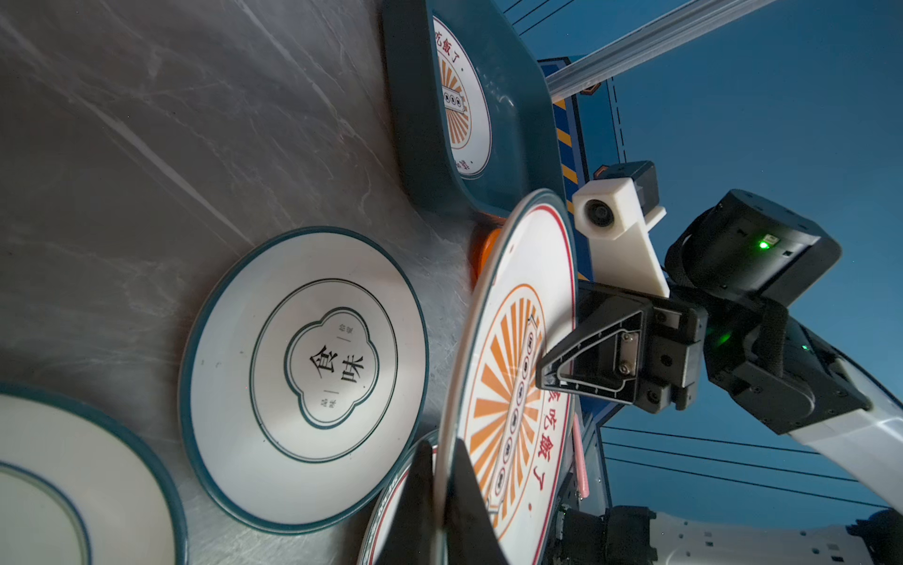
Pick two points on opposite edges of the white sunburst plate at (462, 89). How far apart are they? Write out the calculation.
True size ≈ 16.5 cm
Opposite edges: (455, 37), (476, 175)
Size in the image = √((476 − 455)² + (175 − 37)²) = 140 px
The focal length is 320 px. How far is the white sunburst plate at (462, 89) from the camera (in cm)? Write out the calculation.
Distance from the camera = focal length × true size ÷ size in the image = 320 × 16.5 ÷ 140 = 37.7 cm
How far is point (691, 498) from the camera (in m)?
0.674
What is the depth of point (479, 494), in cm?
7.1
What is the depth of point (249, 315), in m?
0.187
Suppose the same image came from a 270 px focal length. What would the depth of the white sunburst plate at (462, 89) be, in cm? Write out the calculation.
Distance from the camera = focal length × true size ÷ size in the image = 270 × 16.5 ÷ 140 = 31.8 cm
